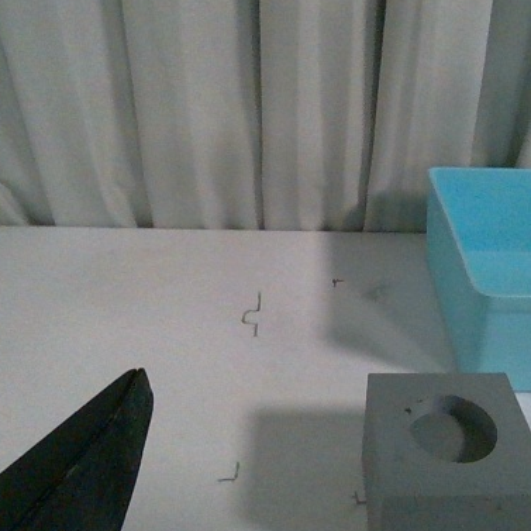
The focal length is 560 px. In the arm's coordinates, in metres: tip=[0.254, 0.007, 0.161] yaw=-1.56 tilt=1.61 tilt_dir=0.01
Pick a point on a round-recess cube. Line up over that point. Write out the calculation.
Round-recess cube: pixel (455, 473)
Spot straight below the gripper: below the image
Gap right in the image ≈ 0.070 m
Gap up in the image ≈ 0.125 m
Image right, in the arm's axes = (cos(yaw), sin(yaw)) = (cos(-1.56), sin(-1.56)) = (0.011, -1.000)
Image up, in the arm's axes = (-sin(yaw), cos(yaw)) = (1.000, 0.011)
Move = gap right × image right + gap up × image up = 0.070 × (0.011, -1.000) + 0.125 × (1.000, 0.011) = (0.126, -0.069) m
Target = tip + move = (0.254, 0.007) + (0.126, -0.069) = (0.380, -0.062) m
Distance to move = √(0.126² + (-0.069)²) = 0.144 m
Lined up to begin with (within 0.02 m)? 0.144 ≥ 0.02, so no
